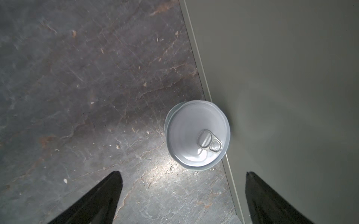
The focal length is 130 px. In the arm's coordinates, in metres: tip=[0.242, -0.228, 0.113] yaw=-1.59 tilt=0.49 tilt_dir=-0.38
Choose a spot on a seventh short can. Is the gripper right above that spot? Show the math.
Seventh short can: at (197, 133)
Where the gripper would land: (173, 156)
Gap right in the picture ≈ 0.028 m
Gap up in the picture ≈ 0.023 m
Picture right, in the arm's axes = (cos(yaw), sin(yaw)) = (cos(-1.59), sin(-1.59)) = (-0.019, -1.000)
Picture up, in the arm's axes = (-sin(yaw), cos(yaw)) = (1.000, -0.019)
Move = gap right × picture right + gap up × picture up = 0.028 × (-0.019, -1.000) + 0.023 × (1.000, -0.019) = (0.022, -0.028) m
Target = tip + move = (0.242, -0.228) + (0.022, -0.028) = (0.264, -0.256) m
Length of the move = √(0.022² + (-0.028)²) = 0.036 m
Lined up (within 0.02 m)? 0.036 ≥ 0.02, so no
